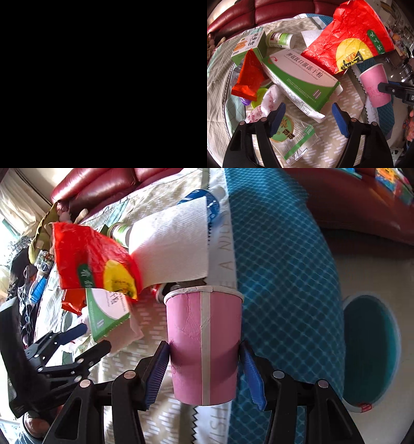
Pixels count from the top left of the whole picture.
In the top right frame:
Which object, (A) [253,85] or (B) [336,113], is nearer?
(B) [336,113]

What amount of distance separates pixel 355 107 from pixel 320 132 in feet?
0.317

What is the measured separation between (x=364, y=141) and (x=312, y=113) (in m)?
0.159

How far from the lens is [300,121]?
0.111 m

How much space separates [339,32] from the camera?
0.094 m

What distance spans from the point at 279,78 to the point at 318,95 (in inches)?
2.59

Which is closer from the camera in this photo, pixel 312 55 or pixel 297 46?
pixel 312 55

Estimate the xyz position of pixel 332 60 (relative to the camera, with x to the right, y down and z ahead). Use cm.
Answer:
(4.7, -4.4, 14.1)

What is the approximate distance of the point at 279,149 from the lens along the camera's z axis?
0.343ft

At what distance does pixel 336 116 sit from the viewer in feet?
0.307

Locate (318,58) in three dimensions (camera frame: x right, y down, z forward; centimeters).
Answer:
(2.2, -5.4, 16.0)

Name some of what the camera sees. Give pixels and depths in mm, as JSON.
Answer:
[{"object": "red bag", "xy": [348, 40], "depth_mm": 93}, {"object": "wrapper", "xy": [296, 139], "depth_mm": 94}, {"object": "box", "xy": [300, 80], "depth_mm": 124}]

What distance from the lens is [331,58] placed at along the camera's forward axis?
141 millimetres

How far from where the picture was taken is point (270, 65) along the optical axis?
131 mm

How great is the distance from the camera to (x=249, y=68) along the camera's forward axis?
11.5cm

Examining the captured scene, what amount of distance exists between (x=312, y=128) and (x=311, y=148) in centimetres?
5.8

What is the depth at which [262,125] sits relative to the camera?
0.199 ft

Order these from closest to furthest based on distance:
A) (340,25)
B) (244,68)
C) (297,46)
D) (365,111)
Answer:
(340,25) → (244,68) → (365,111) → (297,46)
